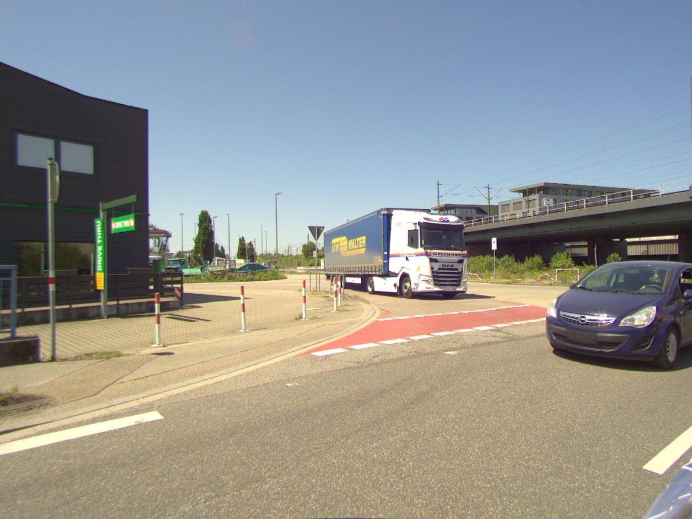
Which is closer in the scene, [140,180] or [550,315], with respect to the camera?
[550,315]

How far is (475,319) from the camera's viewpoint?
35.0 ft

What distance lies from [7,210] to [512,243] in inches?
3007

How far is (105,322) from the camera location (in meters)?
11.8

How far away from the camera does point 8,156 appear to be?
1372cm

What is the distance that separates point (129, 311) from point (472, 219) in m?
56.6

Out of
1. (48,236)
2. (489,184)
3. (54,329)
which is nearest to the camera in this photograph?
(54,329)

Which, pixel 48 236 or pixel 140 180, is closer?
pixel 48 236

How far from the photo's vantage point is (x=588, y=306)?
244 inches

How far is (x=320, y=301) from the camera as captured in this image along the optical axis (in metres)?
16.5

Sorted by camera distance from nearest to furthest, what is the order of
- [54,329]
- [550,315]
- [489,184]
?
[550,315] < [54,329] < [489,184]

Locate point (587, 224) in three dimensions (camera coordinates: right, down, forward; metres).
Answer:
(25.68, -3.60, 45.24)

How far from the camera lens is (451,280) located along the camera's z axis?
59.1ft

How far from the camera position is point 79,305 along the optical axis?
12944 mm

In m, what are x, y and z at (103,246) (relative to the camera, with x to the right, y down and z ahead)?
(-8.81, -0.46, 15.72)

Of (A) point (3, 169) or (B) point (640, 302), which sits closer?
(B) point (640, 302)

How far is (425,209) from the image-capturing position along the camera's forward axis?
21.2 m

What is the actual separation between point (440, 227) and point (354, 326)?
9673 mm

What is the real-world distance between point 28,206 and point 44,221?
61cm

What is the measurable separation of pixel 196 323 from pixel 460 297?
1179cm

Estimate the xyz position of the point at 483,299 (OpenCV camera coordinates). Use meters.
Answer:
(5.69, 1.56, 17.63)

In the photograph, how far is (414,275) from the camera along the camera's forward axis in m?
18.4

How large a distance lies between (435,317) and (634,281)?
4.58 metres
